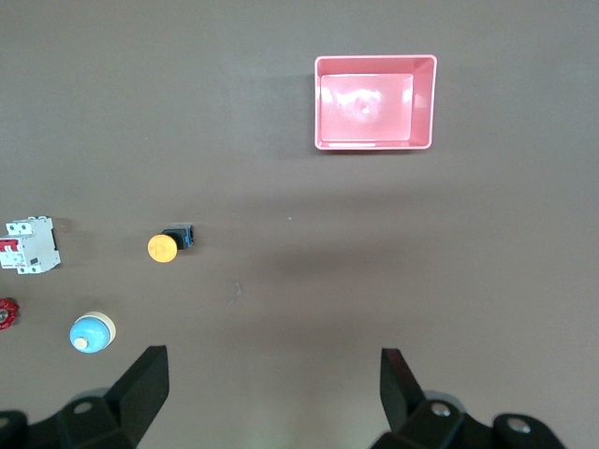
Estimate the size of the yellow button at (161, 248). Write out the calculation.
Actual span: about 3.7 cm
Opposite edges: (148, 248), (176, 248)
Span in pixels = 176 - 148 = 28 px
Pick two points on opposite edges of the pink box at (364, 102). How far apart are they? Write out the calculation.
Actual span: about 15.0 cm
Opposite edges: (315, 102), (432, 102)
Span in pixels = 432 - 315 = 117 px
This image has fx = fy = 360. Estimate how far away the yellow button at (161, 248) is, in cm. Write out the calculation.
Distance = focal length * actual span / span in pixels = 360 * 3.7 / 28 = 47.6 cm
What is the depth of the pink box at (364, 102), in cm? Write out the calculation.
Distance = focal length * actual span / span in pixels = 360 * 15.0 / 117 = 46.2 cm
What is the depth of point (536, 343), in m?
0.586
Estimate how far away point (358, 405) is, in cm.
62.0
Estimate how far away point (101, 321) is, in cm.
57.5
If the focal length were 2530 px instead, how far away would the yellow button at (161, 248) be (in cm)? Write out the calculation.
Distance = focal length * actual span / span in pixels = 2530 * 3.7 / 28 = 334.3 cm
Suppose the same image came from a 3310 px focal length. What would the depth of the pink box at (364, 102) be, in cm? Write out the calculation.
Distance = focal length * actual span / span in pixels = 3310 * 15.0 / 117 = 424.4 cm
